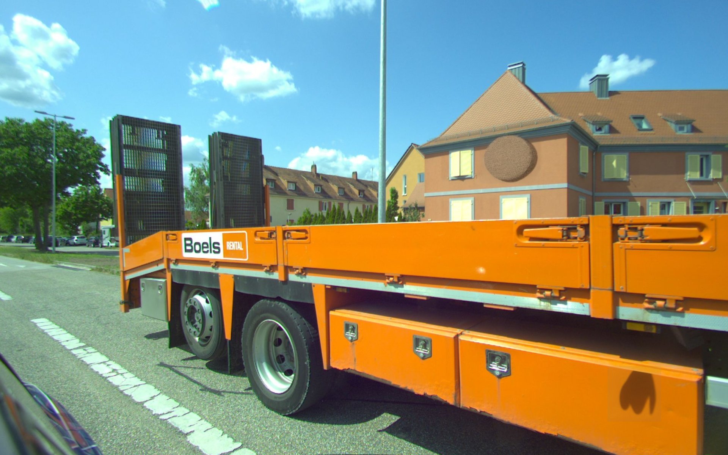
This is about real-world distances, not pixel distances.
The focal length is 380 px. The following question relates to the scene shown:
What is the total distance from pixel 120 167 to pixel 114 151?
38cm

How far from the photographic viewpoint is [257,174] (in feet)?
23.2

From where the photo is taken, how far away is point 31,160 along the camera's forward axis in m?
28.0

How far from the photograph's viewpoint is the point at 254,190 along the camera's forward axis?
23.2ft

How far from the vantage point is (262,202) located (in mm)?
7150

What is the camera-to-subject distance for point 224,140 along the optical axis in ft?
21.7

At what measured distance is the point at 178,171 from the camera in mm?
6054

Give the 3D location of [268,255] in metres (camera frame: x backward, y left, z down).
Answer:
(-3.04, 0.72, 0.23)

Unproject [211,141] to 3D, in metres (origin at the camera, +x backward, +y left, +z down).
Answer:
(-6.69, 2.61, -1.46)

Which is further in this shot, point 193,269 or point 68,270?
point 68,270

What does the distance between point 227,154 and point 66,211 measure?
7842 cm

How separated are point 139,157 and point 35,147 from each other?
34607 mm

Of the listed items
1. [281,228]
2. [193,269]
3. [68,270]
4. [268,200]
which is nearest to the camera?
[281,228]

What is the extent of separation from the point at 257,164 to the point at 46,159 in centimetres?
3324

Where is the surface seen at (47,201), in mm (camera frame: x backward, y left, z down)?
(-31346, 25755, -1976)

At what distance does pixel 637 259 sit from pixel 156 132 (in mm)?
6254

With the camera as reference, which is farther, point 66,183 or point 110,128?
point 66,183

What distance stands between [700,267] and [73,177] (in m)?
36.6

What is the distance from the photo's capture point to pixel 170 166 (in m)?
5.97

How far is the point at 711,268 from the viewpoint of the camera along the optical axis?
4.43 feet

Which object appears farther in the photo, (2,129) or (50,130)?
(50,130)

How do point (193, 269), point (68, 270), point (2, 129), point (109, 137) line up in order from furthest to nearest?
1. point (2, 129)
2. point (68, 270)
3. point (109, 137)
4. point (193, 269)

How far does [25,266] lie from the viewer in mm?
20025
